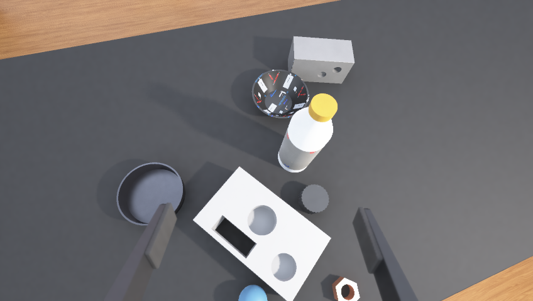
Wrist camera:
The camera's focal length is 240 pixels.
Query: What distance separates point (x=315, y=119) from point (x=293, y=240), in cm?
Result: 18
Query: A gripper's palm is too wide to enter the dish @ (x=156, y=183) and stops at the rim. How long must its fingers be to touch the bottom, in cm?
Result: 2
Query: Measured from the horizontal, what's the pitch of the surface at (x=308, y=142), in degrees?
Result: 66
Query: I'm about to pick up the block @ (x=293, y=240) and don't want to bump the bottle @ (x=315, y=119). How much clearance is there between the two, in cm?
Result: 6
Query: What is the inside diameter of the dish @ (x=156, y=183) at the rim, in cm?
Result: 9
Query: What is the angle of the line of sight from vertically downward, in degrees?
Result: 21
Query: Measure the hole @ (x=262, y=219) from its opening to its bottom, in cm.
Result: 3
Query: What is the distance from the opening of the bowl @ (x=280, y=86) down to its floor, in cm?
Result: 3
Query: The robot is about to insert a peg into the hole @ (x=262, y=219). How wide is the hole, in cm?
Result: 4
